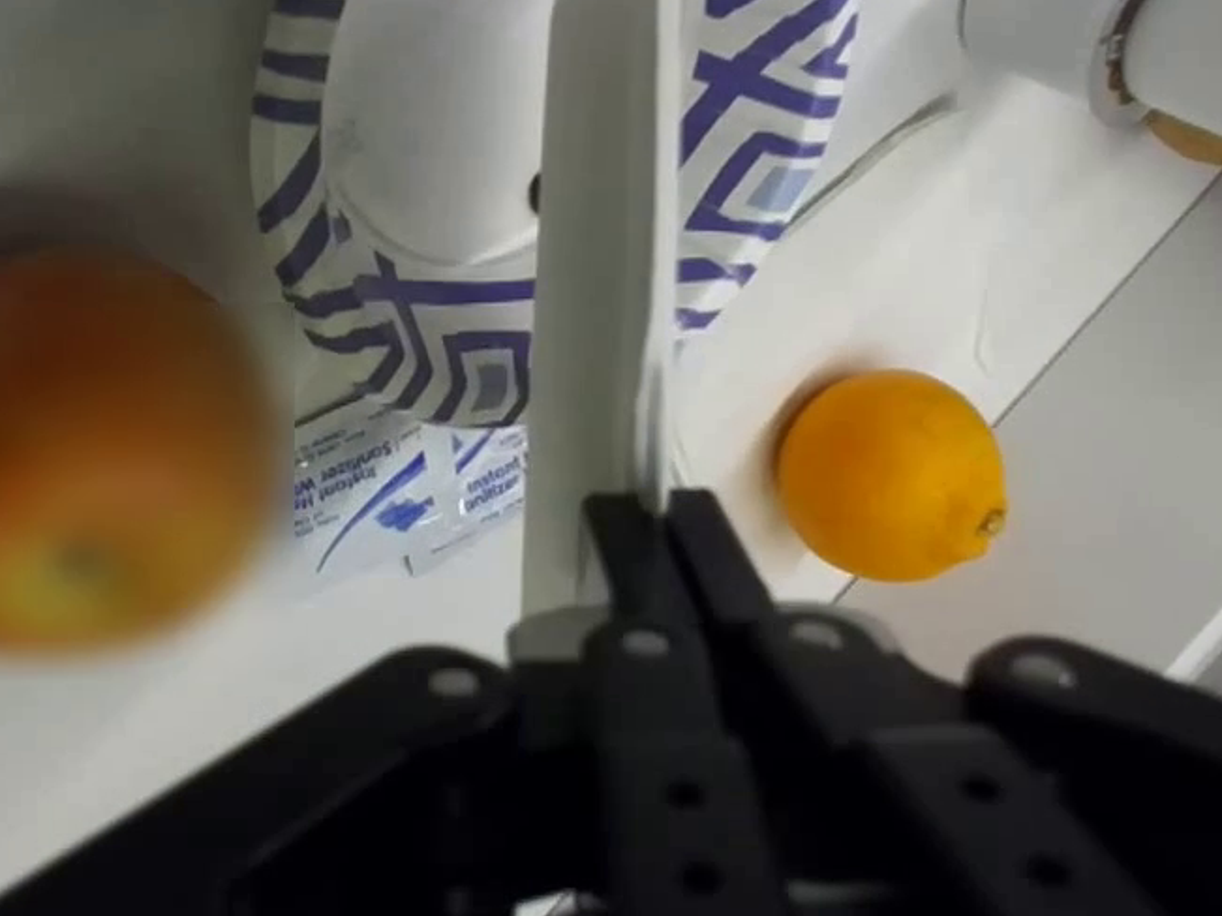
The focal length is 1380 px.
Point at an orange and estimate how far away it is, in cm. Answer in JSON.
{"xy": [886, 466], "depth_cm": 40.7}
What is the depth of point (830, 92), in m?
0.328
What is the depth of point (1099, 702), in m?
0.116
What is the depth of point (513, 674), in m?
0.129
